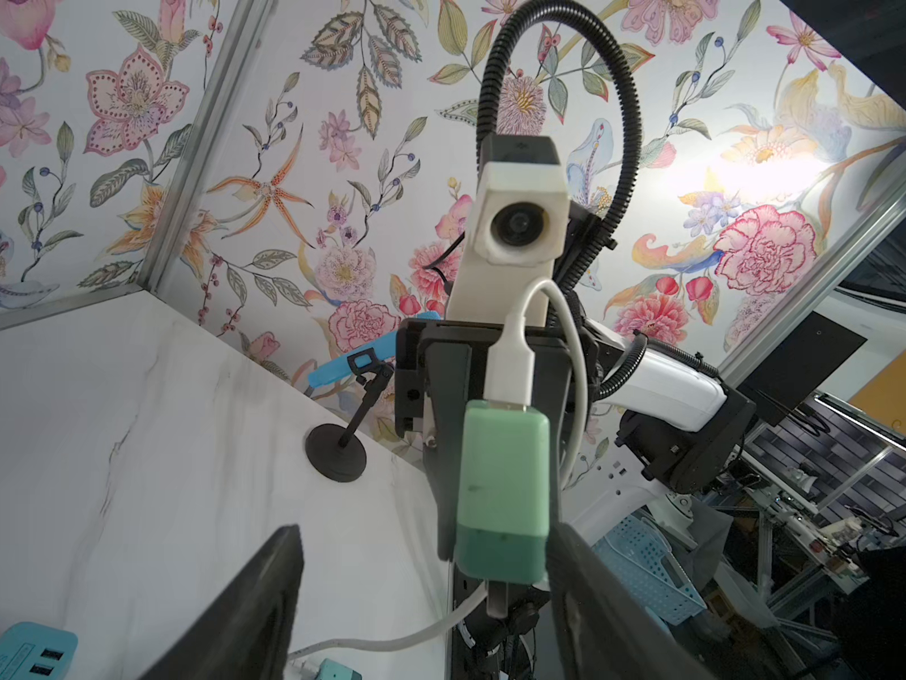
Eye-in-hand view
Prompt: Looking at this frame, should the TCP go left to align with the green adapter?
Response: no

